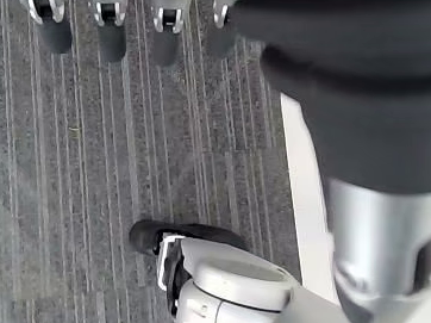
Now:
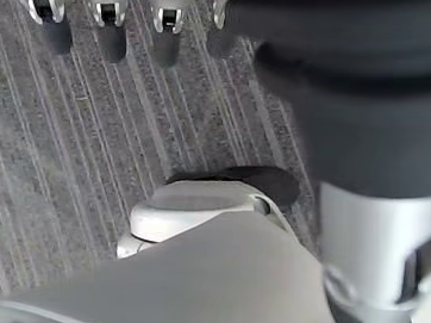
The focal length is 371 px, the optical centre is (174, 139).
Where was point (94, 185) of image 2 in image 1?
[64, 212]
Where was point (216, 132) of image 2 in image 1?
[187, 189]
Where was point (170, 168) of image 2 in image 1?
[139, 213]
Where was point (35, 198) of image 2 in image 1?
[1, 212]
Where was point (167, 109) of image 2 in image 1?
[149, 157]
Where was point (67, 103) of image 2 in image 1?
[58, 129]
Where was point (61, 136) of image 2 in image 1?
[44, 159]
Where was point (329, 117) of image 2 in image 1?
on the gripper
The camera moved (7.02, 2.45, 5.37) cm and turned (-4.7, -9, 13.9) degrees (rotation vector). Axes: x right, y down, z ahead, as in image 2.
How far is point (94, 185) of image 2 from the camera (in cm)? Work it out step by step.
Same point in image 1: (64, 212)
Lens distortion: small
Without the rotation = (64, 212) rotated by (4.7, 9, -13.9) degrees = (142, 196)
Parallax in x = 142 − 94 = 48 px
Pixels from centre = 142 − 174 = -32 px
Depth = (focal length × move right − pixels from centre × move ahead) / parallax = (371 × 7.02 − (-32) × 5.37) / 48 = (2604.42 − (-171.84)) / 48 = 2776.26 / 48 = 57.8 cm
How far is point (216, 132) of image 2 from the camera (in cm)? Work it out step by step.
Same point in image 1: (187, 189)
Lens distortion: small
Without the rotation = (187, 189) rotated by (4.7, 9, -13.9) degrees = (254, 147)
Parallax in x = 254 − 216 = 38 px
Pixels from centre = 254 − 174 = 80 px
Depth = (focal length × move right − pixels from centre × move ahead) / parallax = (371 × 7.02 − 80 × 5.37) / 38 = (2604.42 − 429.6) / 38 = 2174.82 / 38 = 57.2 cm
